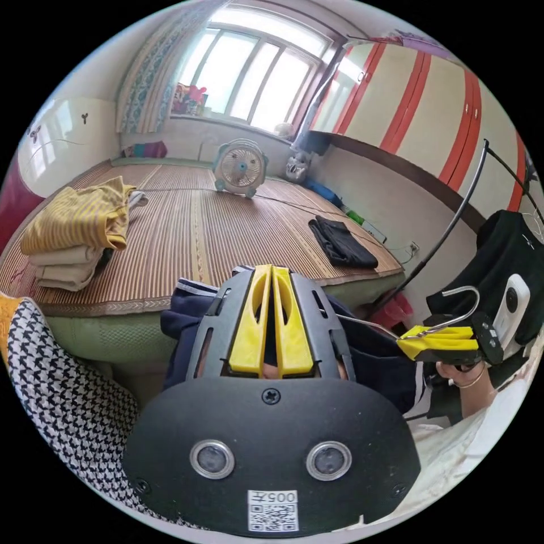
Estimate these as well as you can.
<question>The spot at pixel 169,259 and the spot at pixel 407,321: how much farther off is the second one?</question>
<answer>1.0 m behind.</answer>
<question>depth check: the spot at pixel 411,220 vs the spot at pixel 147,271, which is farther</question>
<answer>The spot at pixel 411,220 is more distant.</answer>
<question>Tell which is farther away: the spot at pixel 189,202 or the spot at pixel 392,243.</question>
<answer>That would be the spot at pixel 392,243.</answer>
<question>At what distance from the camera does the spot at pixel 328,185 appear?</question>
<answer>2.2 m from the camera.</answer>
